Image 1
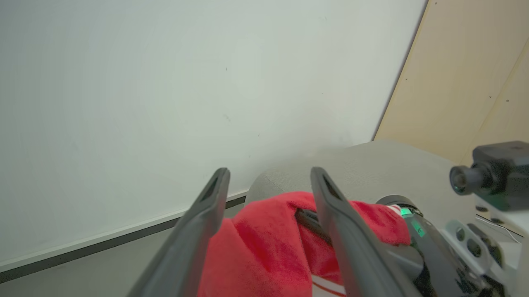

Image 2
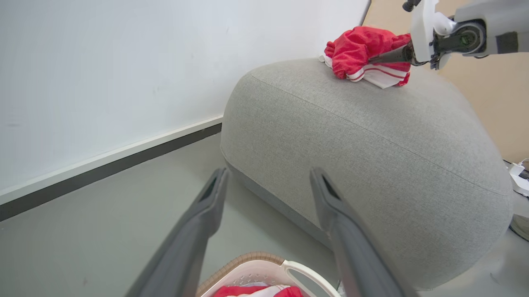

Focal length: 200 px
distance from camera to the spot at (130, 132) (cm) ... 52.4
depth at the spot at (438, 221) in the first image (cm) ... 49.9
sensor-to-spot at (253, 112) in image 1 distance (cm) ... 79.2
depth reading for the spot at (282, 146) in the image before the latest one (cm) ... 98.6
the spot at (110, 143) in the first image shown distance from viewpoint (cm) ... 53.4
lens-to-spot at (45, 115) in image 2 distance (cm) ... 36.5
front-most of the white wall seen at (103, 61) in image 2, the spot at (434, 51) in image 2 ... spot at (434, 51) in image 2
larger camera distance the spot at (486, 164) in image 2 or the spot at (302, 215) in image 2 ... spot at (302, 215) in image 2
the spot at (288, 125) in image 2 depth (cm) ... 37.8
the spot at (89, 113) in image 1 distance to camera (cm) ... 47.9
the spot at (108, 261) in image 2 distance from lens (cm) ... 37.6
